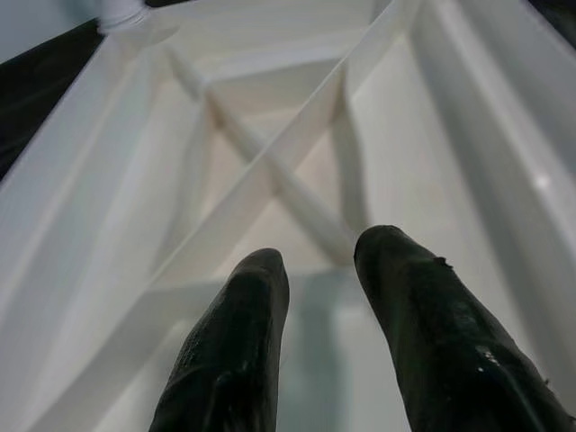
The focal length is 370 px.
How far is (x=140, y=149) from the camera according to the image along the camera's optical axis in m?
0.228

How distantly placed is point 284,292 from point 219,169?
0.418ft

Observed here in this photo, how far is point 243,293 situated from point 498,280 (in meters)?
0.101

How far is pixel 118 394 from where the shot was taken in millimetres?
134

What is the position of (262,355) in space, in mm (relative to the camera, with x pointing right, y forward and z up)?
(-5, 63, -24)

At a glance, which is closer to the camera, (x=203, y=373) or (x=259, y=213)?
(x=203, y=373)

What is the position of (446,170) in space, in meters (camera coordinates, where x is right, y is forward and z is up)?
(0.071, 0.166, 0.021)

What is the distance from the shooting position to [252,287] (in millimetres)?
75

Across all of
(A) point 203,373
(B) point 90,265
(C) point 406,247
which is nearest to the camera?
(A) point 203,373

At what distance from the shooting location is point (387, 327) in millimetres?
79

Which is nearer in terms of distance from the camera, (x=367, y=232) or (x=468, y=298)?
(x=468, y=298)

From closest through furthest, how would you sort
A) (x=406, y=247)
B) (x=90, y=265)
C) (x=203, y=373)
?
1. (x=203, y=373)
2. (x=406, y=247)
3. (x=90, y=265)

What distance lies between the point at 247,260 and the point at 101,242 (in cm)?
12.7

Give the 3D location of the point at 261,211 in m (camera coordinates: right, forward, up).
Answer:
(-0.015, 0.181, 0.003)

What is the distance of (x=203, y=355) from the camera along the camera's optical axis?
0.061 m

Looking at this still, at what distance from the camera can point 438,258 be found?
7.8 cm

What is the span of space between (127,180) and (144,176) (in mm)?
11

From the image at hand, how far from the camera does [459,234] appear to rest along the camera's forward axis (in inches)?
5.71

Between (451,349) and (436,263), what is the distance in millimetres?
21

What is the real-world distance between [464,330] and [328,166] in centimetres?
13.9

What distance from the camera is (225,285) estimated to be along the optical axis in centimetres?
8.1

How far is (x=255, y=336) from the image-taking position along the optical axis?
0.212 ft

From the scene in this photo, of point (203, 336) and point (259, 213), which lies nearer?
point (203, 336)
